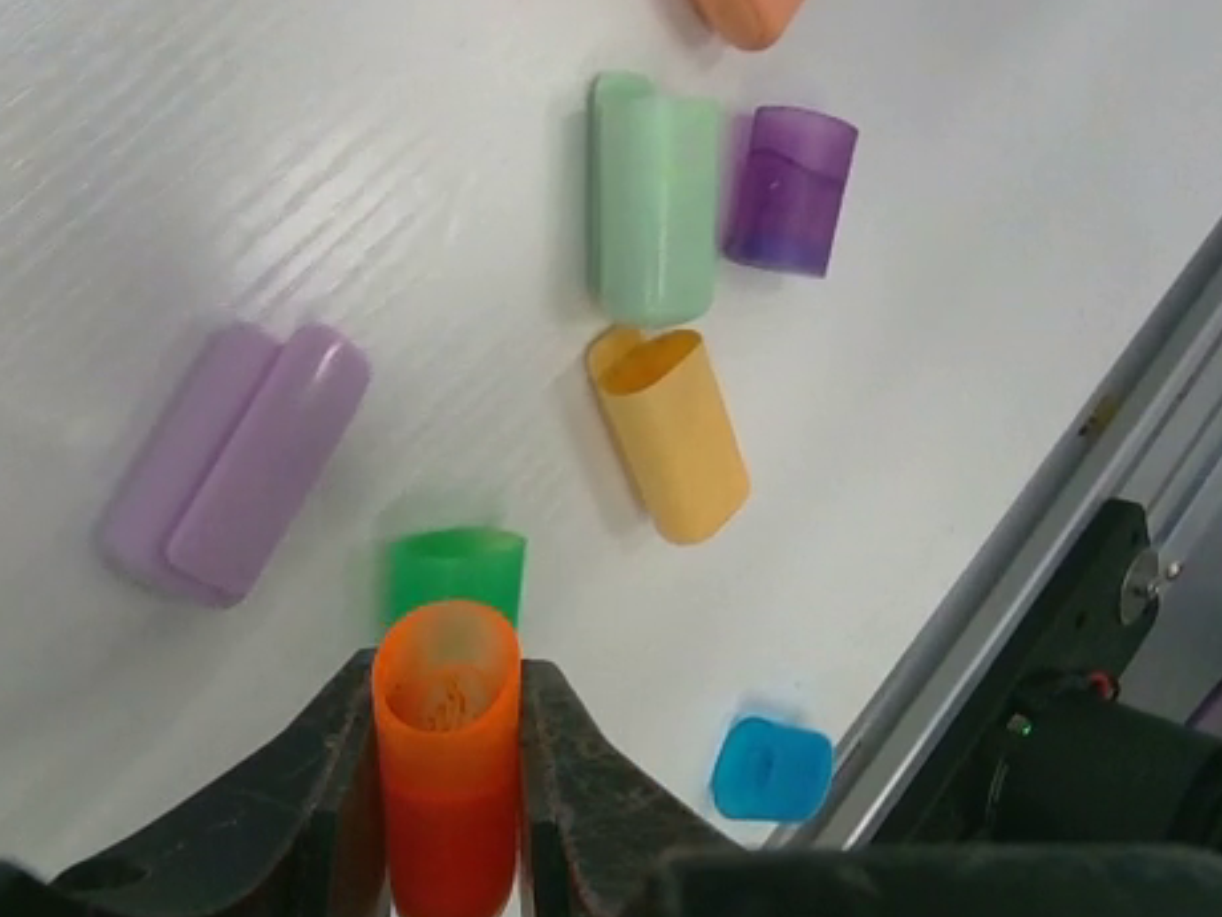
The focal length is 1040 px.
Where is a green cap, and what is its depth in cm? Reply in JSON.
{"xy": [434, 567], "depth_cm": 18.1}
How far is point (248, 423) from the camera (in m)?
0.15
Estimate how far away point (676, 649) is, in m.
0.24
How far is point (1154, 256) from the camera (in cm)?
34.4
